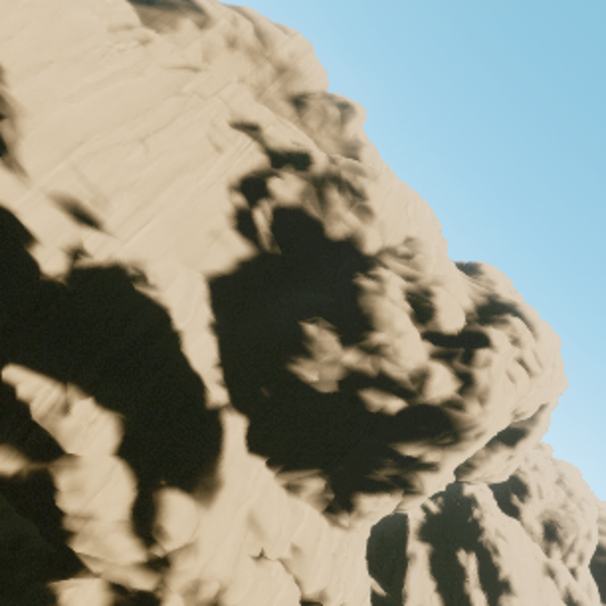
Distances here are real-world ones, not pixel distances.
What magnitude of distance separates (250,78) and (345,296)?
16.3 metres

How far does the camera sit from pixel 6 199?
28069 mm

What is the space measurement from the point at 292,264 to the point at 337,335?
7.03 m

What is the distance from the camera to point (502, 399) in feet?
104

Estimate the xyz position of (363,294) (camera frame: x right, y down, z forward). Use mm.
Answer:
(3225, -278, 32918)

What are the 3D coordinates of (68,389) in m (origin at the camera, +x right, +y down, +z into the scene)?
(-9.74, 3.80, 27.37)

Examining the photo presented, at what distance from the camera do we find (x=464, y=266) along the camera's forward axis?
42.6 m

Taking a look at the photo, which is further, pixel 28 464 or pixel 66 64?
pixel 66 64

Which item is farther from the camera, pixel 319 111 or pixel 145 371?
pixel 319 111

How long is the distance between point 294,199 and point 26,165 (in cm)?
1356

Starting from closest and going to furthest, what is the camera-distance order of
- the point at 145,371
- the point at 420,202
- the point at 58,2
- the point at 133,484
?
1. the point at 133,484
2. the point at 145,371
3. the point at 58,2
4. the point at 420,202

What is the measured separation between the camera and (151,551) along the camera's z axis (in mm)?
24801

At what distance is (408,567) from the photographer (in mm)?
45387

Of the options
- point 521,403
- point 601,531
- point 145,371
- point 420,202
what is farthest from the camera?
point 601,531

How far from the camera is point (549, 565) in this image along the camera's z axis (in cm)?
5229

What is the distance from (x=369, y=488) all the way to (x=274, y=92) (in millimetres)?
25313

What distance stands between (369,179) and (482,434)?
1644 centimetres

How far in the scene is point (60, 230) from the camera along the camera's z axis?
28971 millimetres

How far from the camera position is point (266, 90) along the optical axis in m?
42.3

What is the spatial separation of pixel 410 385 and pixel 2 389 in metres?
17.9

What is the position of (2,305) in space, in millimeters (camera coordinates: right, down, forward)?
(-12429, 385, 28207)

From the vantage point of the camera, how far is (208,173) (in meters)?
35.2

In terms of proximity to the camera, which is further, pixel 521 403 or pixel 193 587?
pixel 521 403
